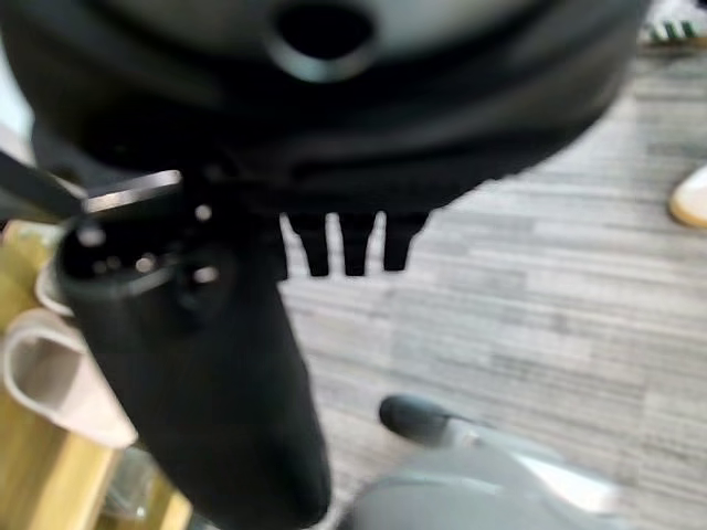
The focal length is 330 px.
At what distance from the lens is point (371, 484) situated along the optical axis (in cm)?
15.2

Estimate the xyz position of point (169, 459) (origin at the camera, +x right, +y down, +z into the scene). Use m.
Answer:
(-0.038, 0.039, 0.070)

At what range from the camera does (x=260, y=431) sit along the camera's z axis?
0.235 feet

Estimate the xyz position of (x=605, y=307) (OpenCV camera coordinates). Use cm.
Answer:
(40.5, 5.0, 53.1)

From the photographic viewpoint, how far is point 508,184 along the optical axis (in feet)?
2.13

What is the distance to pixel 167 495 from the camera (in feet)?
1.81

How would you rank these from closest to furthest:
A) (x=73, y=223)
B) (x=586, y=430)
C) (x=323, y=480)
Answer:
(x=73, y=223) < (x=323, y=480) < (x=586, y=430)

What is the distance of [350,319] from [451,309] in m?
0.19

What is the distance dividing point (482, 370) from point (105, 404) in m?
0.53

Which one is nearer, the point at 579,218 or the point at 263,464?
the point at 263,464

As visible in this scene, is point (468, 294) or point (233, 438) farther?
point (468, 294)

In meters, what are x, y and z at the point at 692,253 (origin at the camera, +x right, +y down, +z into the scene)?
(0.535, -0.035, 0.517)

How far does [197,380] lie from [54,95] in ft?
0.16

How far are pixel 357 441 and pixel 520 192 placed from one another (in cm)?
55.0

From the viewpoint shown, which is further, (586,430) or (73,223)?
(586,430)

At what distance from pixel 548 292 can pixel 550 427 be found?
214 millimetres

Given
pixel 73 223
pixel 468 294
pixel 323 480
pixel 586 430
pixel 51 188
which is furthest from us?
pixel 468 294

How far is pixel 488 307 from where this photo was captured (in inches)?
23.04

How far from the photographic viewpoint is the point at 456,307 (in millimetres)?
603

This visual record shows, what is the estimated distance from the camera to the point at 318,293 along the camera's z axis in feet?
2.30

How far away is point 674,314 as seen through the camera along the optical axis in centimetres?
49.9

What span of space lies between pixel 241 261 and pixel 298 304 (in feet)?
2.14

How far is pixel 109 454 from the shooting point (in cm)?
39.4
